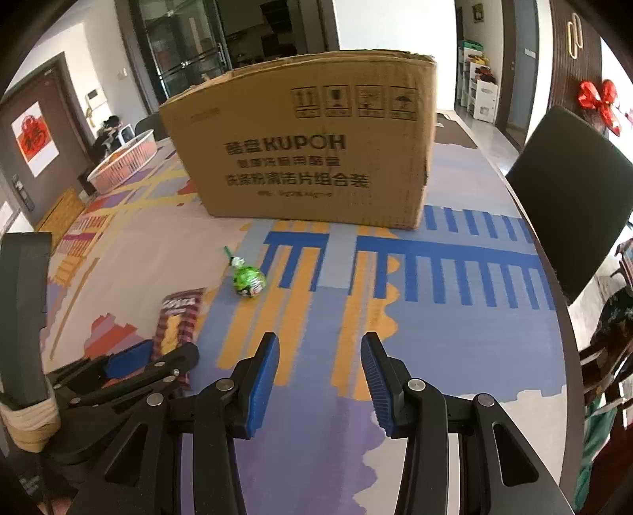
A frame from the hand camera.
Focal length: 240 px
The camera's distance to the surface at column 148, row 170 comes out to 46 centimetres.
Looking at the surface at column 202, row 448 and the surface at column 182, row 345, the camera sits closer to the surface at column 202, row 448.
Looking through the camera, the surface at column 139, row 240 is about 28 centimetres away.
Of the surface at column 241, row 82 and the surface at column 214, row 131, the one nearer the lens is the surface at column 241, row 82.
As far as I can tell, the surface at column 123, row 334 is 19 centimetres from the camera.
